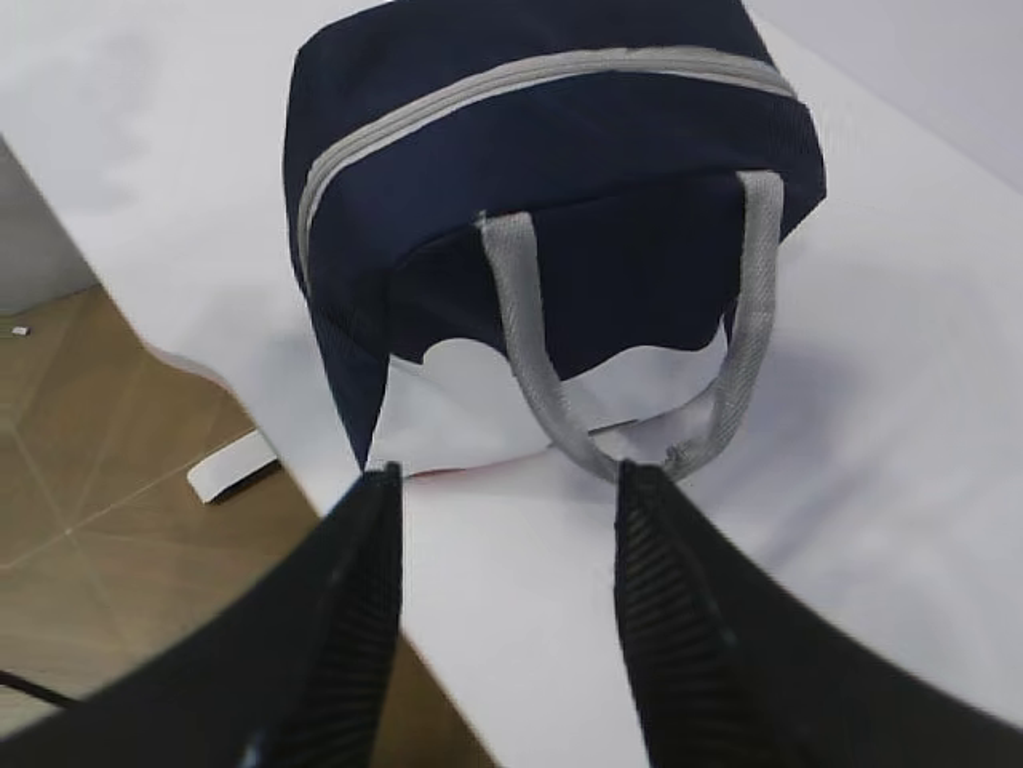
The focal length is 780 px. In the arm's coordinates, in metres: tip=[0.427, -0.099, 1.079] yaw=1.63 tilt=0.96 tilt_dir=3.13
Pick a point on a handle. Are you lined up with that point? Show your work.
Handle: pixel (748, 304)
Spot straight below the gripper: (433, 720)
Gap right in the picture ~ 0.115 m
Gap up in the picture ~ 0.136 m
Picture right, in the arm's axes = (cos(yaw), sin(yaw)) = (cos(1.63), sin(1.63)) = (-0.059, 0.998)
Picture up, in the arm's axes = (-sin(yaw), cos(yaw)) = (-0.998, -0.059)
Move = gap right * picture right + gap up * picture up = 0.115 * (-0.059, 0.998) + 0.136 * (-0.998, -0.059) = (-0.143, 0.107) m
Goal = tip + move = (0.427, -0.099) + (-0.143, 0.107) = (0.284, 0.008) m
Length of the move = sqrt((-0.143)**2 + 0.107**2) = 0.179 m
Lined up (within 0.02 m)? 0.179 >= 0.02, so no
